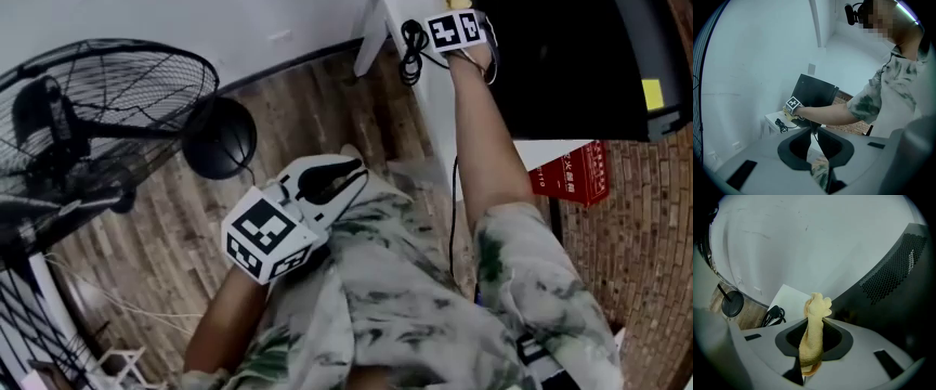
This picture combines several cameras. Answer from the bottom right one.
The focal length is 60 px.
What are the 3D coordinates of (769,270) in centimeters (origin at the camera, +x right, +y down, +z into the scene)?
(-29.0, -13.1, 30.0)

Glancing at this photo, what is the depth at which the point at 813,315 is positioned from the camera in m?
0.098

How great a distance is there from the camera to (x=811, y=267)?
11.83 inches

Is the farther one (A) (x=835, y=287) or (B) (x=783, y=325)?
(A) (x=835, y=287)

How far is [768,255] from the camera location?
0.803 ft

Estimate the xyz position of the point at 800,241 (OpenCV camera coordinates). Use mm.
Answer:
(-70, -231, 218)

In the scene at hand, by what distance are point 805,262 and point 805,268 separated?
34 millimetres

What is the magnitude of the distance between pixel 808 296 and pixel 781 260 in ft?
0.830

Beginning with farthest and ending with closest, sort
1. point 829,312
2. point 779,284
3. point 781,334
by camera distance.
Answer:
1. point 779,284
2. point 829,312
3. point 781,334

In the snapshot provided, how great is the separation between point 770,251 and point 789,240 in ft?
0.420

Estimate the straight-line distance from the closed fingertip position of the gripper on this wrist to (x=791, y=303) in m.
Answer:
0.151

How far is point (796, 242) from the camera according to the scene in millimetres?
218

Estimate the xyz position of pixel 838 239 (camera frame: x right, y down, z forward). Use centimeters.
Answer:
(11.0, -24.6, 20.6)

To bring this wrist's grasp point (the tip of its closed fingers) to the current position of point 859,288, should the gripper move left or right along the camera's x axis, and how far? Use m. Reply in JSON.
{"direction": "right", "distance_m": 0.101}

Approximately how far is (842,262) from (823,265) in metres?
0.104

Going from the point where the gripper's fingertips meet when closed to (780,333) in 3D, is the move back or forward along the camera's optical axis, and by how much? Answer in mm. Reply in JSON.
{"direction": "back", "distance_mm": 58}

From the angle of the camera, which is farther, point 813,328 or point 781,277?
point 781,277

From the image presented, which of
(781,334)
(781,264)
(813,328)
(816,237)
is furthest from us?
(781,264)

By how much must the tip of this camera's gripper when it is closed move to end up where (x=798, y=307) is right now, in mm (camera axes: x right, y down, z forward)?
(-64, 21, 127)

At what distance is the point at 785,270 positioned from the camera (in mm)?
308

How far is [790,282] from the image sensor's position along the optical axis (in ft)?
1.152

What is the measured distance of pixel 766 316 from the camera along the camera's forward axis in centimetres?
13.2

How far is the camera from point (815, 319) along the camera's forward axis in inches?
3.76

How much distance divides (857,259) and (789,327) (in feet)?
1.327

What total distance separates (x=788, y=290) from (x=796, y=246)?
217 millimetres

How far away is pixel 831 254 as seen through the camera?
258 millimetres

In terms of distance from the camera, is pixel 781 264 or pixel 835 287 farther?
pixel 835 287
